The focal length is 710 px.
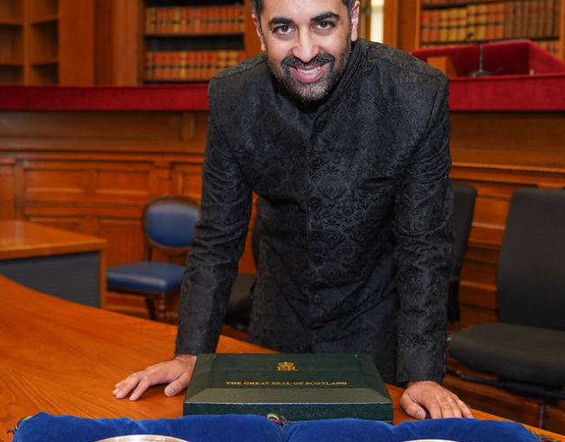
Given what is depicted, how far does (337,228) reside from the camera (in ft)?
4.49

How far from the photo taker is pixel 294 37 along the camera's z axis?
1139 millimetres

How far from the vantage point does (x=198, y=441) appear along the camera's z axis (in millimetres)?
796

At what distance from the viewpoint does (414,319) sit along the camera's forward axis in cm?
124

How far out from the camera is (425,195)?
1.30 metres

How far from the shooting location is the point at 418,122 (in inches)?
51.2

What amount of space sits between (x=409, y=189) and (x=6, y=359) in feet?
2.58

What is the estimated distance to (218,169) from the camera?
1.40 m

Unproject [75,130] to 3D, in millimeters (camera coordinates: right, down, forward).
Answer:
(-1252, -547, 4311)

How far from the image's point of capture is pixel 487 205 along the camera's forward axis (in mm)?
2774

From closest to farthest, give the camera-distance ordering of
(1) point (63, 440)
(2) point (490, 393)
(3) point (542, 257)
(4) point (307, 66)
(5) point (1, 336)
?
1. (1) point (63, 440)
2. (4) point (307, 66)
3. (5) point (1, 336)
4. (3) point (542, 257)
5. (2) point (490, 393)

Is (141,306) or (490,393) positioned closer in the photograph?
(490,393)

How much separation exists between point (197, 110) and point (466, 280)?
1786mm

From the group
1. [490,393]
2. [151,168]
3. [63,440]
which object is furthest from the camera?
[151,168]

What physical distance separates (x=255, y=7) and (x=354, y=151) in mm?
325

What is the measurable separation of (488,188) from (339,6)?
5.89 ft

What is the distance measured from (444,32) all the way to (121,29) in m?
3.22

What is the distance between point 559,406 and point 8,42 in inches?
274

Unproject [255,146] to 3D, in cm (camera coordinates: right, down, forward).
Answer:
(-5, -15, 139)

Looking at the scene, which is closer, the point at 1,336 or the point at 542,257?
the point at 1,336

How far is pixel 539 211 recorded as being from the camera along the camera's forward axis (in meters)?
2.29

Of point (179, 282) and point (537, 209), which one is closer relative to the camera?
point (537, 209)

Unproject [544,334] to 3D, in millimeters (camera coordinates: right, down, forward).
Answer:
(796, 345, 2127)
